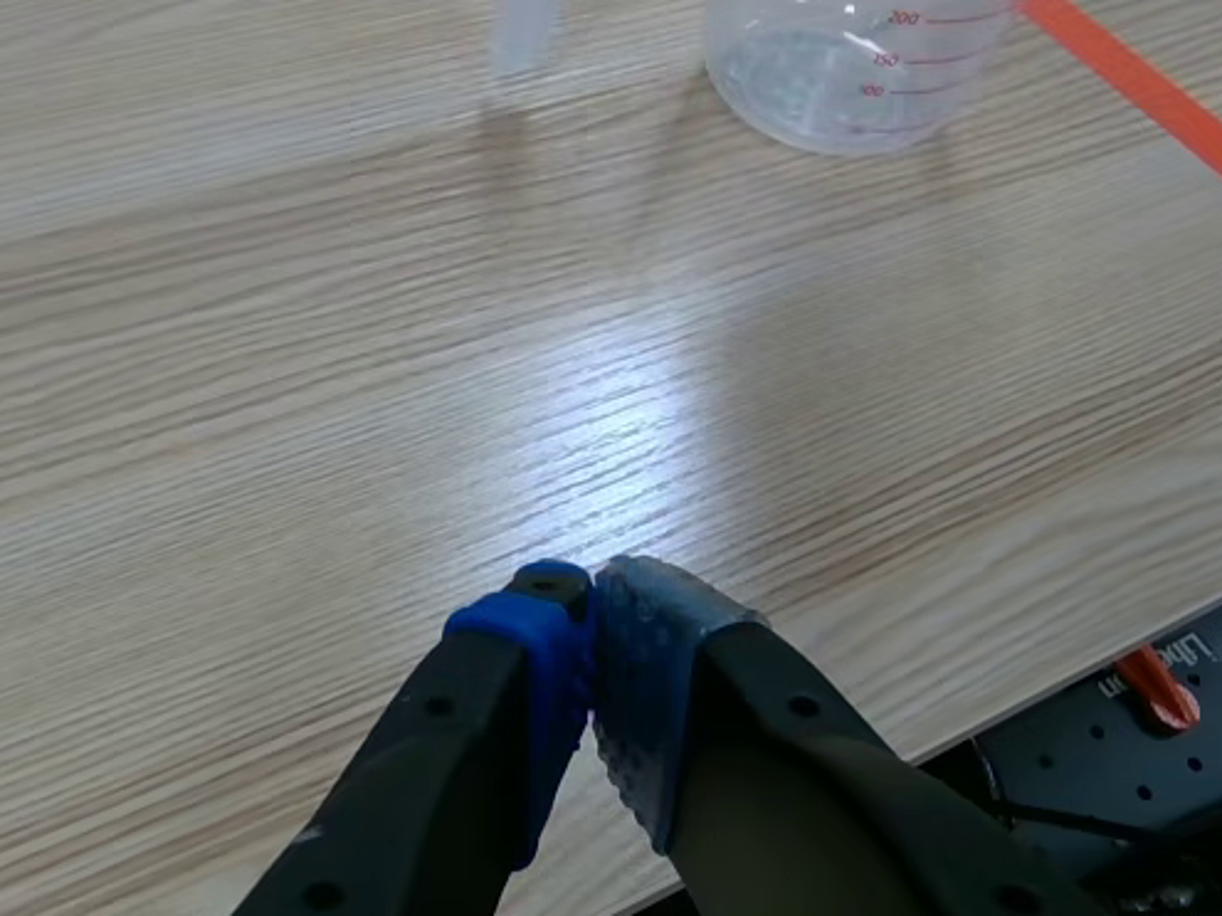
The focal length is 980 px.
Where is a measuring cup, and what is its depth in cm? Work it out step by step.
Position in the image: (840, 50)
Endpoints: (707, 53), (988, 53)
Apparent size = 988 - 707 = 281 px
Actual size ≈ 7.1 cm
Depth = focal length * actual size / apparent size = 980 * 7.1 / 281 = 24.8 cm
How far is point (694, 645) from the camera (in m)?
0.097
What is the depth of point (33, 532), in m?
0.196
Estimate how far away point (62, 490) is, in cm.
20.1
